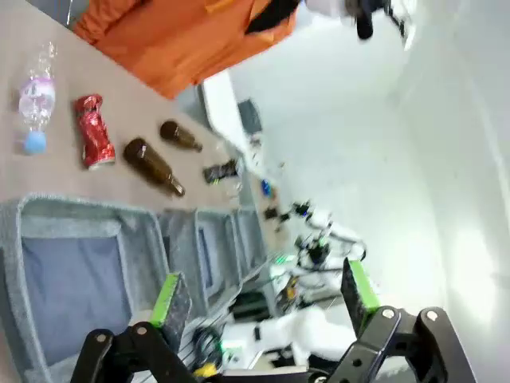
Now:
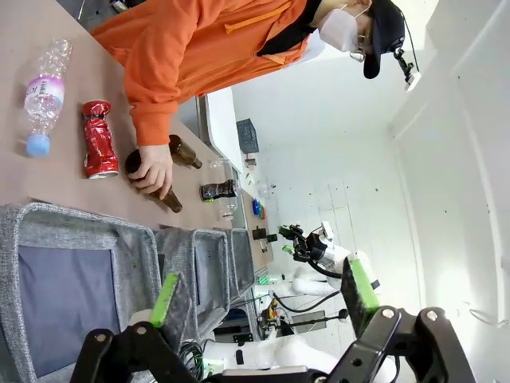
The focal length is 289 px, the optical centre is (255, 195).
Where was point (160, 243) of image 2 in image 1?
[165, 226]
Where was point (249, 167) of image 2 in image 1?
[255, 148]
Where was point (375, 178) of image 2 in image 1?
[383, 148]
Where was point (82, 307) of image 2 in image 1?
[91, 293]
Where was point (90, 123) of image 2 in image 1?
[84, 117]
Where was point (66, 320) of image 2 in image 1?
[76, 306]
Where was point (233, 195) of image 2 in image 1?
[235, 173]
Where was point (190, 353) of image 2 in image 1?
[209, 336]
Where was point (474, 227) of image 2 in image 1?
[485, 190]
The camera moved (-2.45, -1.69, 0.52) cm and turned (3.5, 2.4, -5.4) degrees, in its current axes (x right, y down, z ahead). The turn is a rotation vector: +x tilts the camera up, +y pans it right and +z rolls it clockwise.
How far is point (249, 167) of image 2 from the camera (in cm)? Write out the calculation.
Same point in image 1: (255, 148)
Lens distortion: small
Without the rotation = (255, 148) rotated by (-3.5, -2.4, 5.4) degrees = (247, 166)
Shift in x = 247 − 249 = -2 px, too small to triangulate
Depth by eye ≈ 250.7 cm
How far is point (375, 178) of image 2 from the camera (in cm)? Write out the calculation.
Same point in image 1: (383, 148)
Lens distortion: too large to triangulate
Depth by eye ≈ 361.7 cm
